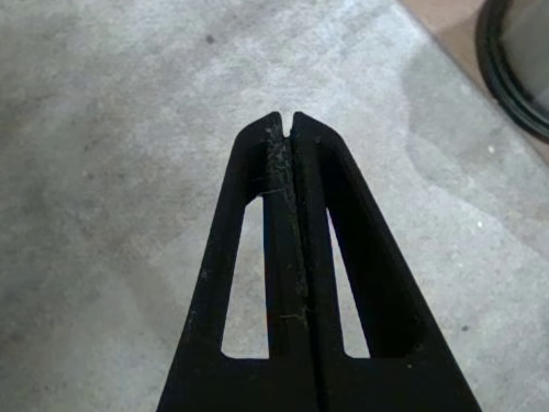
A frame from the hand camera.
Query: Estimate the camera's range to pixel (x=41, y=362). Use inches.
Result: 27.7 inches
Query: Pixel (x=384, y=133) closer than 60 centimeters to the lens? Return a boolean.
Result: false
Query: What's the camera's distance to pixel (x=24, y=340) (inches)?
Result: 27.9 inches
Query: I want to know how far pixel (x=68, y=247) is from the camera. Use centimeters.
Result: 72.9 centimeters
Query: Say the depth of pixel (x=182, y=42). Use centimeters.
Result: 78.4 centimeters
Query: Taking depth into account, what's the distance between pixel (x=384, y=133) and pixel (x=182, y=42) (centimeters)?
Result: 24.4 centimeters
